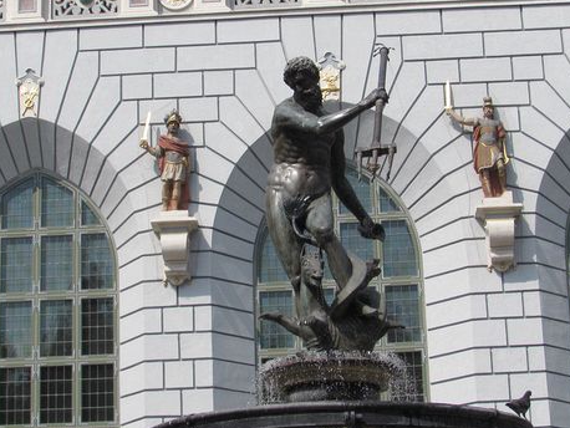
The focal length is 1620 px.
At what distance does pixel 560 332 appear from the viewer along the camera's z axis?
26.6 metres

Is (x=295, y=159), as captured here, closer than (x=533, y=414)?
Yes

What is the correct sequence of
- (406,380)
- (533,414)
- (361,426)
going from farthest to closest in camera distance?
1. (533,414)
2. (406,380)
3. (361,426)

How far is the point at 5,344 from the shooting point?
27.3m

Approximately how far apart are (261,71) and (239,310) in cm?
412

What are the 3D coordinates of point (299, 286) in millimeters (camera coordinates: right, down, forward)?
(134, 680, 15191)

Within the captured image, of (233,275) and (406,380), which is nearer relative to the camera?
(406,380)

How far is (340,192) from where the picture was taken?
1638 centimetres

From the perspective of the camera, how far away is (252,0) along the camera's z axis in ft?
92.7

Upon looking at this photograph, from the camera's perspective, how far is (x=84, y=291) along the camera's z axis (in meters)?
27.4

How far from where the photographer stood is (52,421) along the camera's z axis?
26.8 m

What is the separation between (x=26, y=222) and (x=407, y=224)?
6.51m

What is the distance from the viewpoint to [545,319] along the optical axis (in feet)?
86.6

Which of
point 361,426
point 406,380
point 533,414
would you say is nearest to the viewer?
point 361,426

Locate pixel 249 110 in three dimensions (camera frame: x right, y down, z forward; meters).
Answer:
(-0.60, -1.76, 27.42)

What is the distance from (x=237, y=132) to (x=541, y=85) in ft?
17.1

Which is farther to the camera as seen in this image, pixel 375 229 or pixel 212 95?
pixel 212 95

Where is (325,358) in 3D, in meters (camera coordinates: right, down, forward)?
(0.37, 1.31, 14.73)

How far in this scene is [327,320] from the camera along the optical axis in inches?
592

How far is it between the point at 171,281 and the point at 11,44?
521 centimetres

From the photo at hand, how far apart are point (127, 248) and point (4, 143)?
2.84 meters

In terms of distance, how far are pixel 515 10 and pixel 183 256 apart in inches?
283

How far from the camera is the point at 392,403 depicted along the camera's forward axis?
13.6m
